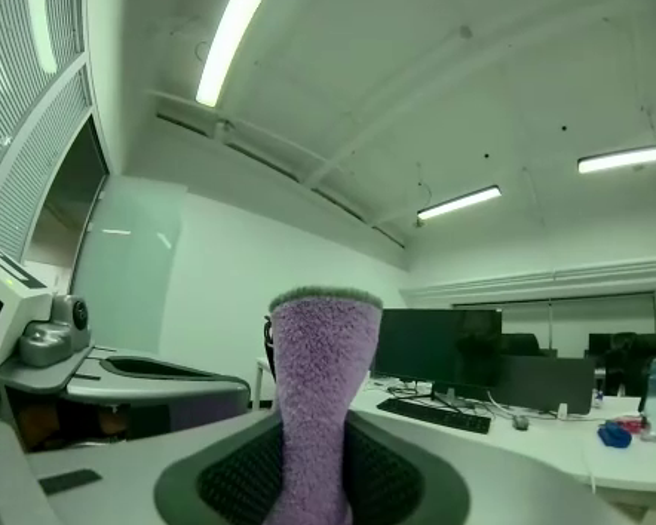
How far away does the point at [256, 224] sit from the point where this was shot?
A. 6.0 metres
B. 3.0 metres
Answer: B. 3.0 metres
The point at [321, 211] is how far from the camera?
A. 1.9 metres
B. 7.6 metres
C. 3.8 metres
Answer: C. 3.8 metres
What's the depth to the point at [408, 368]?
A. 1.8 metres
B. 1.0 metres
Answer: B. 1.0 metres
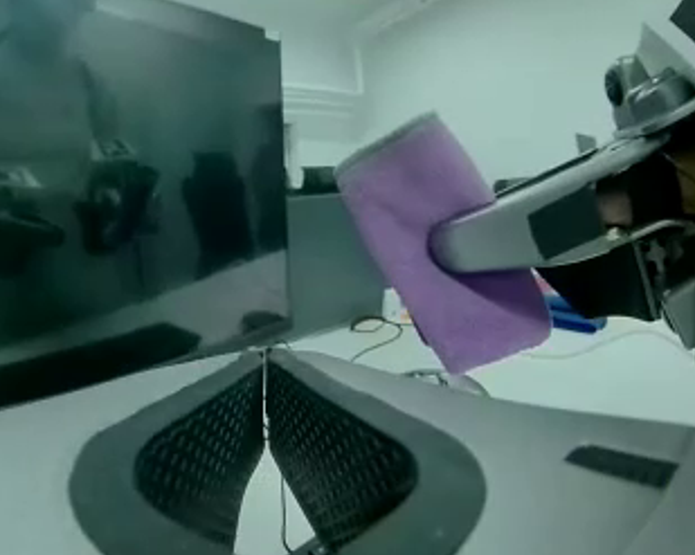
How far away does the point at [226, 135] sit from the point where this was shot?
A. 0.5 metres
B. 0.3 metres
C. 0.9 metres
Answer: B. 0.3 metres
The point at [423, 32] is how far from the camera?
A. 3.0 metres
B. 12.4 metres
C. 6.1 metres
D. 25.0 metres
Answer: A. 3.0 metres
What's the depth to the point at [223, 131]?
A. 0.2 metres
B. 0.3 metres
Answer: B. 0.3 metres
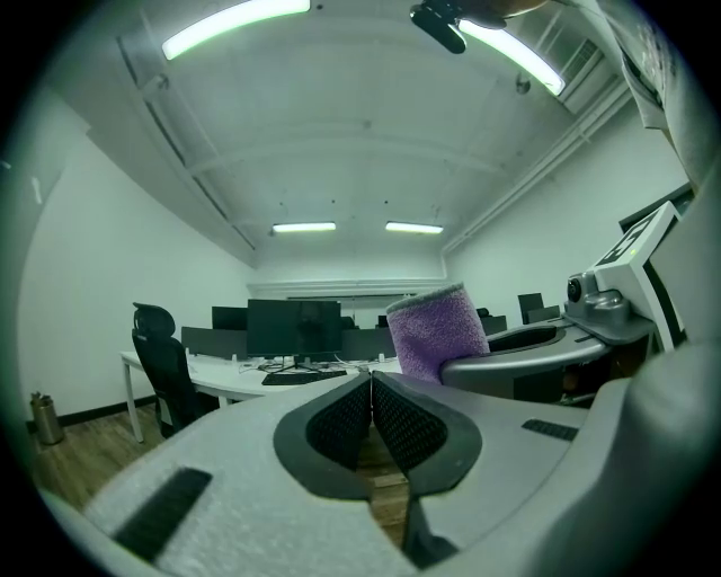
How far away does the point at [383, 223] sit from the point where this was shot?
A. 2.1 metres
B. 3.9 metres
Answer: B. 3.9 metres
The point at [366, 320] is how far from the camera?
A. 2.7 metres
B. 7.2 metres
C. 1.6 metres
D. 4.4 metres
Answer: D. 4.4 metres
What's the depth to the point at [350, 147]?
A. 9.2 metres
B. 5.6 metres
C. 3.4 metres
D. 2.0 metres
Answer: D. 2.0 metres
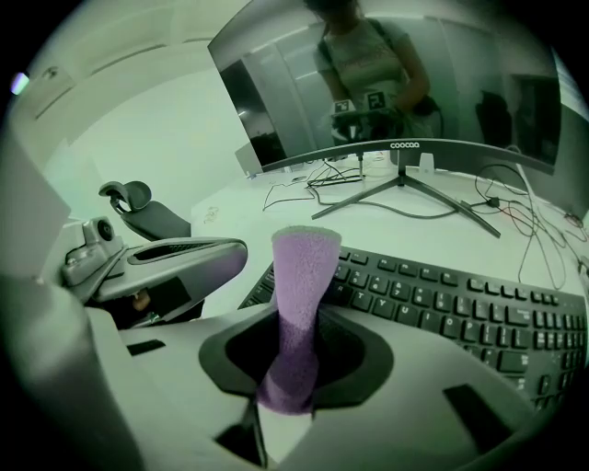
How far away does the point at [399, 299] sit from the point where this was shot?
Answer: 0.1 metres.
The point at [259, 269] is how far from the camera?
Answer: 0.2 metres.
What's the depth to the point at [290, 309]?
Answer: 0.1 metres.
